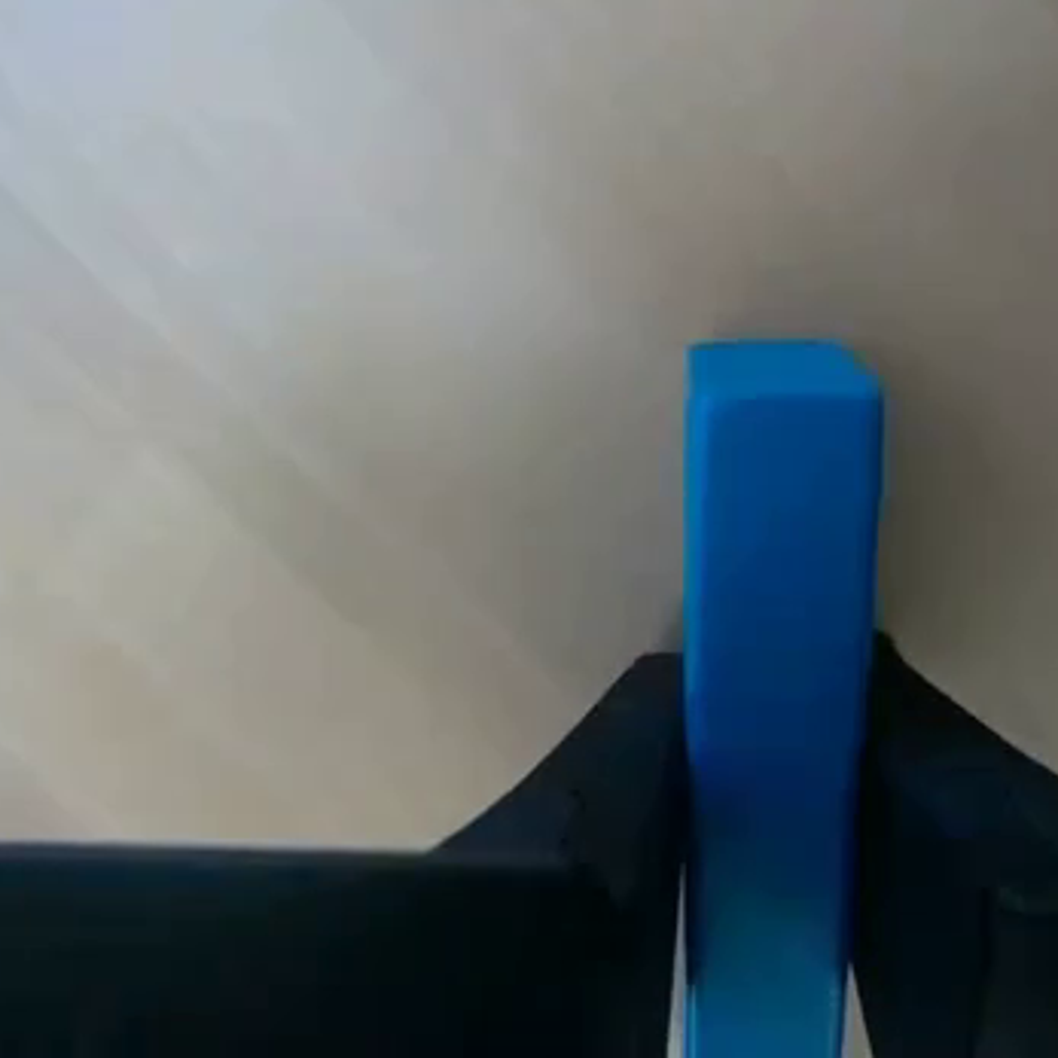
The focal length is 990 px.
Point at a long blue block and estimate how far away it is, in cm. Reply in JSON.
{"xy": [785, 510], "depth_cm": 7.0}
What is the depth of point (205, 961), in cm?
3.5
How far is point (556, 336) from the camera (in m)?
0.102
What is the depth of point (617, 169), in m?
0.097
